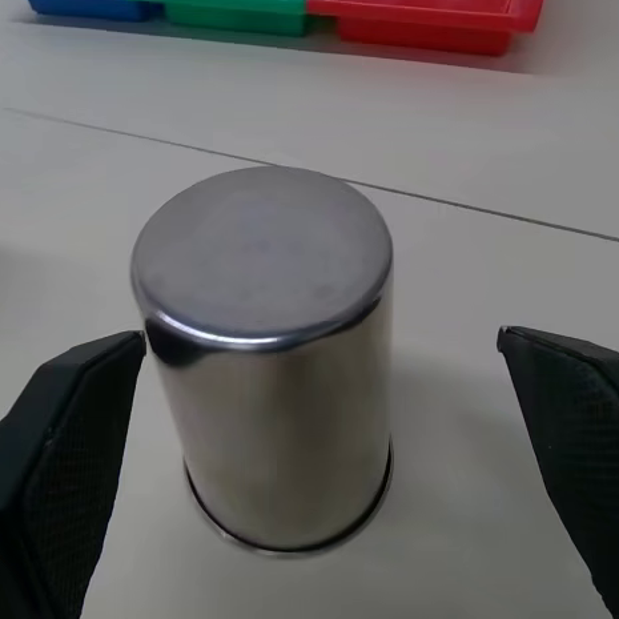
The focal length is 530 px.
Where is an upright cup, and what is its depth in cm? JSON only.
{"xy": [266, 358], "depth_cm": 8.4}
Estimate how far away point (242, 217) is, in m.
0.10
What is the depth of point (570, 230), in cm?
19.9
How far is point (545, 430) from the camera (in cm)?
8.6
